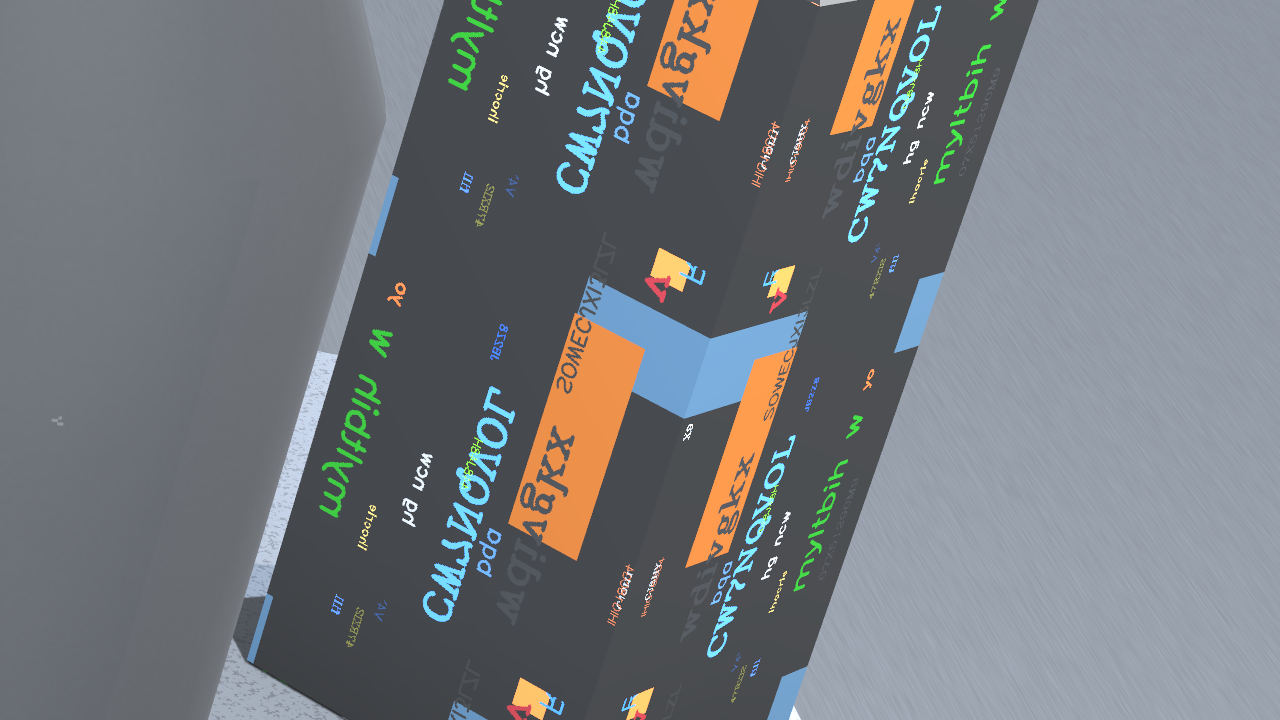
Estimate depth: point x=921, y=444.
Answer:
~352.6 cm.
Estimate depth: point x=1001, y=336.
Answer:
~383.1 cm.
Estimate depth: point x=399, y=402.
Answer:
~85.5 cm.
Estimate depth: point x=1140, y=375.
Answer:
~384.6 cm.
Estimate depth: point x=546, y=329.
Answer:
~83.5 cm.
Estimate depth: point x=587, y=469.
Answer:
~83.5 cm.
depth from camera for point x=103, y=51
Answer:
~42.3 cm.
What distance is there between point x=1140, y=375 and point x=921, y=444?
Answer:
~38.5 cm.
